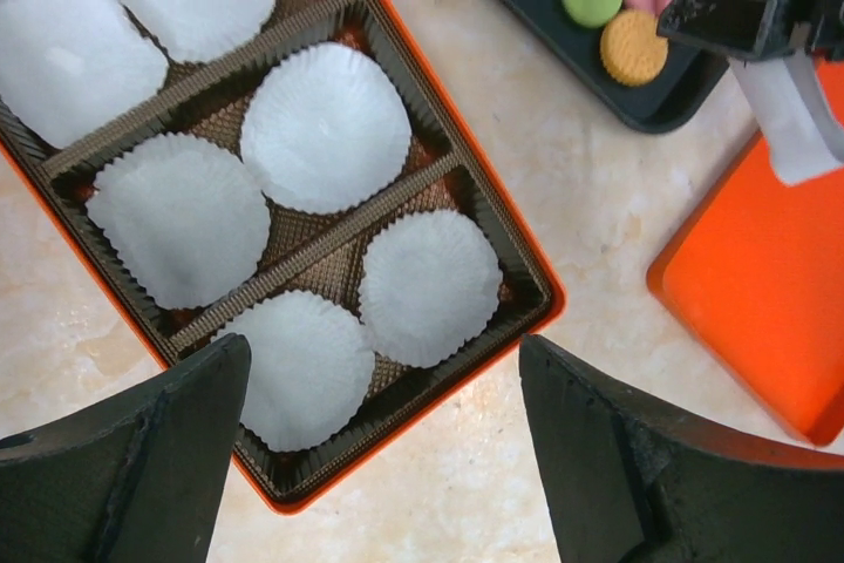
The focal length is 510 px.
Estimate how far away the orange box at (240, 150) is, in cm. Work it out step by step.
Real size ≈ 20.0 cm
Opposite edges: (87, 263), (405, 30)
Apparent size = sqrt((405 - 87)^2 + (263 - 30)^2) = 394 px
Depth = focal length * real size / apparent size = 510 * 20.0 / 394 = 25.9 cm
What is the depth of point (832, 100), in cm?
38.4
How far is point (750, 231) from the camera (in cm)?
37.2
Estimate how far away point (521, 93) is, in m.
0.335
